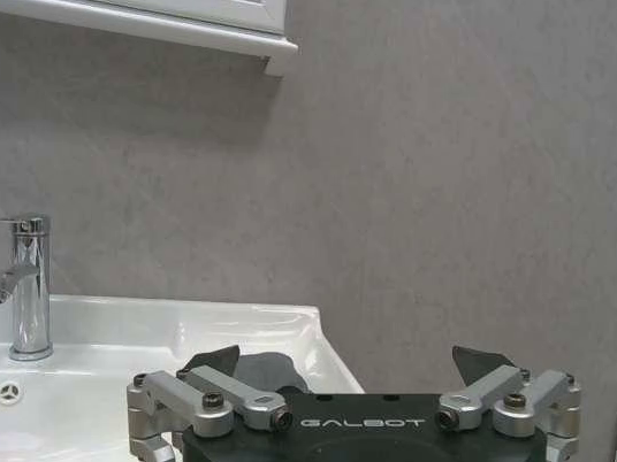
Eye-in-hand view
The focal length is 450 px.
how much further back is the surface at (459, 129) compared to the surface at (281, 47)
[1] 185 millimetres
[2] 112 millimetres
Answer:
[1] 185 millimetres
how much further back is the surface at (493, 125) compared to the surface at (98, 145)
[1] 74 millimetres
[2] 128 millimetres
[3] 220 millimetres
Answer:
[2] 128 millimetres
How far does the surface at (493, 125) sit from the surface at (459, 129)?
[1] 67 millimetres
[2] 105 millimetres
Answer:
[1] 67 millimetres
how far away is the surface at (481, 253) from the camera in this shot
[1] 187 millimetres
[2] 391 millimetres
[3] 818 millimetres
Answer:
[3] 818 millimetres
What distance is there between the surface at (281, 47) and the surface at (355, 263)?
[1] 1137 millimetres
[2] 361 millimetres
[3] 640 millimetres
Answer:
[2] 361 millimetres
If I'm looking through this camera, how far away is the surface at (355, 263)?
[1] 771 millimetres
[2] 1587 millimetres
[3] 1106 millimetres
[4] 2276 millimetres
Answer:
[1] 771 millimetres
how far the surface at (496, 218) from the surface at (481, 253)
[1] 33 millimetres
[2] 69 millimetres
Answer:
[2] 69 millimetres
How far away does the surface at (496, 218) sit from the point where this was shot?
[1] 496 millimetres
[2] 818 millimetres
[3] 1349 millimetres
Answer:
[2] 818 millimetres
